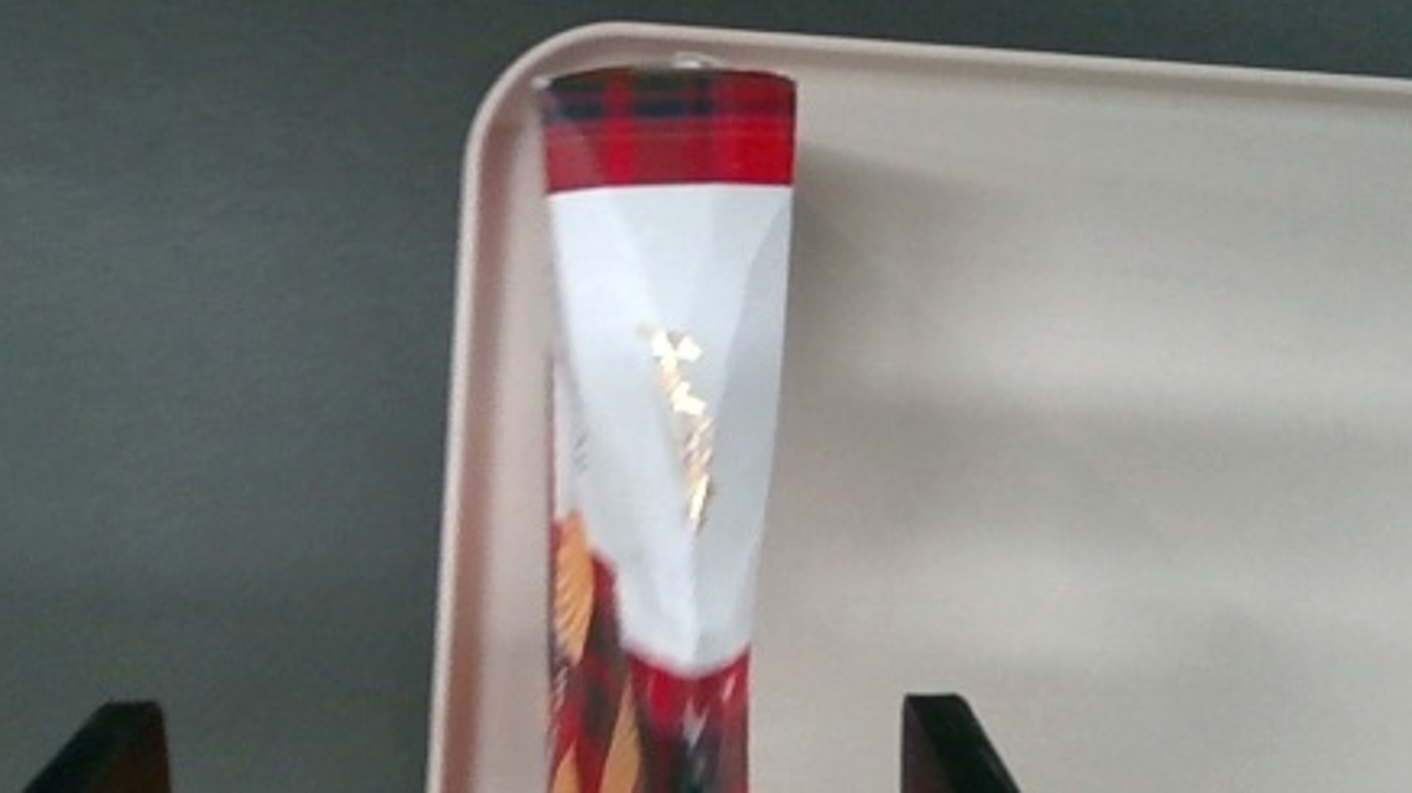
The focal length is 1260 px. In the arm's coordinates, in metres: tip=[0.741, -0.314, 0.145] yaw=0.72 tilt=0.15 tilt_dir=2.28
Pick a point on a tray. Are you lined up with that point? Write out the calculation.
Tray: at (1193, 490)
Spot straight below the gripper: (546, 606)
Gap right in the picture ≈ 0.148 m
Gap up in the picture ≈ 0.005 m
Picture right, in the arm's axes = (cos(yaw), sin(yaw)) = (cos(0.72), sin(0.72)) = (0.752, 0.659)
Picture up, in the arm's axes = (-sin(yaw), cos(yaw)) = (-0.659, 0.752)
Move = gap right × picture right + gap up × picture up = 0.148 × (0.752, 0.659) + 0.005 × (-0.659, 0.752) = (0.108, 0.101) m
Goal = tip + move = (0.741, -0.314) + (0.108, 0.101) = (0.849, -0.213) m
Distance to move = √(0.108² + 0.101²) = 0.148 m
Lined up (within 0.02 m)? 0.148 ≥ 0.02, so no
